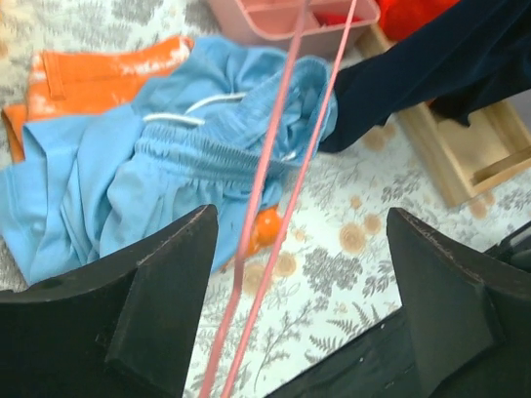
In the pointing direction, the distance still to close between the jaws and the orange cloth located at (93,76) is 10 inches.
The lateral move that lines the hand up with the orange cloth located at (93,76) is 9 inches left.
